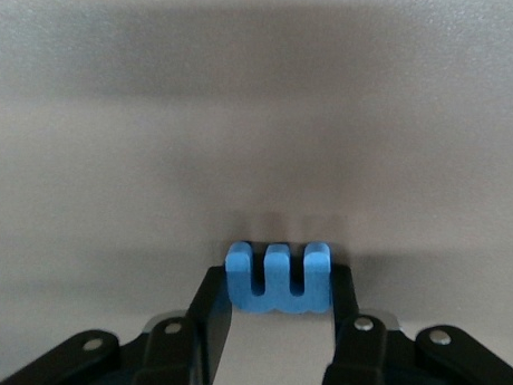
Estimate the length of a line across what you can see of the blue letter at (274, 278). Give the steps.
Real size ≈ 3.5 cm
Endpoints: (225, 278), (330, 278)
Size in pixels = 330 − 225 = 105 px
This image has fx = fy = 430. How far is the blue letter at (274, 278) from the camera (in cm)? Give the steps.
Depth = focal length × real size / size in pixels = 430 × 3.5 / 105 = 14.3 cm
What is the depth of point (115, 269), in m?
0.160
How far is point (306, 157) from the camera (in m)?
0.145
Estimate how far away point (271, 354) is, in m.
0.165
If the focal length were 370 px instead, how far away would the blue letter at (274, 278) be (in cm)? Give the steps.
Depth = focal length × real size / size in pixels = 370 × 3.5 / 105 = 12.3 cm
